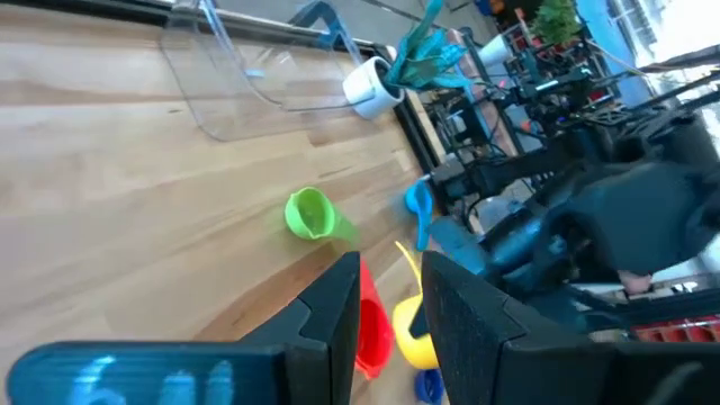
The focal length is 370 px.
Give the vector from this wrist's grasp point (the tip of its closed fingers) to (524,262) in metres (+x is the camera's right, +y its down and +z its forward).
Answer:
(0.117, 0.026, 0.175)

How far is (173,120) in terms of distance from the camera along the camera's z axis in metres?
0.391

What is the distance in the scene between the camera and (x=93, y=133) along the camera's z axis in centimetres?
32.4

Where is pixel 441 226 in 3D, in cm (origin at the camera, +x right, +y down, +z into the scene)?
(5.7, 1.5, 26.0)

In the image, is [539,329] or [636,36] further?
[636,36]

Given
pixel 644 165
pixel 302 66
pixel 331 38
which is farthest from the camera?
pixel 331 38

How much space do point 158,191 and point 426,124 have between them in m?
0.700

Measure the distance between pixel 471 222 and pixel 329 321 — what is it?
0.905 m

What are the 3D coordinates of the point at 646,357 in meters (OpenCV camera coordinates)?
(0.028, 0.015, 0.035)

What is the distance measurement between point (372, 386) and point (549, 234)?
12.57 inches

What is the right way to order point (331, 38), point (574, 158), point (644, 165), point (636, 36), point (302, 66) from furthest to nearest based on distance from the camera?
1. point (636, 36)
2. point (331, 38)
3. point (302, 66)
4. point (574, 158)
5. point (644, 165)

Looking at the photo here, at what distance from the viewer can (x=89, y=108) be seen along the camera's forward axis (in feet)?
1.078

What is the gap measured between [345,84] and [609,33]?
159.31 inches

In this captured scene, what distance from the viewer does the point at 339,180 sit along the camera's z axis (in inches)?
22.86

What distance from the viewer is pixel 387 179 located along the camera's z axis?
0.700 metres

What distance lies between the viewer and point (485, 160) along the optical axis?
76.8cm

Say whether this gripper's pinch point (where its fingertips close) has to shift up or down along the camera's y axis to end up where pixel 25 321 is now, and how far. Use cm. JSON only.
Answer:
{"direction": "down", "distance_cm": 6.0}

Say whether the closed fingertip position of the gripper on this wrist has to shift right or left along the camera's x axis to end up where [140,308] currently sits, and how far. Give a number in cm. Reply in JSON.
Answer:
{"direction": "left", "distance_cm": 19.6}

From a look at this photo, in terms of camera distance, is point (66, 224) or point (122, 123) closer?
point (66, 224)

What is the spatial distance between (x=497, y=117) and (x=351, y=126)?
50.72 inches

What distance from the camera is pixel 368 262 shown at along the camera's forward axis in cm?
56.1

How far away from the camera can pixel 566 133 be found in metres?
0.516

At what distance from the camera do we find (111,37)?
0.369 m

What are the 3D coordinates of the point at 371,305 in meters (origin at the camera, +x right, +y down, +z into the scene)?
(0.012, 0.122, 0.447)

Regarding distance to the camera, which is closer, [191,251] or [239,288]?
[191,251]

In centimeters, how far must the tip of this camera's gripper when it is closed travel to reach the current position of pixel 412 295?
53.5

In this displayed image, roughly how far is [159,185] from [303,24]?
0.414m
